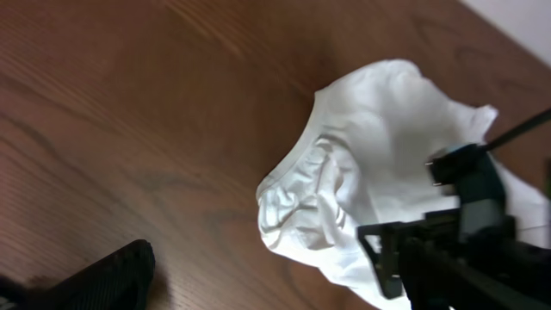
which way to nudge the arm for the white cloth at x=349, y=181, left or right right
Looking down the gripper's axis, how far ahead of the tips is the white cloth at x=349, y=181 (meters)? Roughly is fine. 0.24 meters
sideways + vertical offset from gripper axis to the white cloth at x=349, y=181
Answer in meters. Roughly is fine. 0.09 meters to the right / 0.12 meters down
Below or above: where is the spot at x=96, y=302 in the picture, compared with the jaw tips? below
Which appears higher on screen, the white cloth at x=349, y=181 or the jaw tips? the white cloth at x=349, y=181
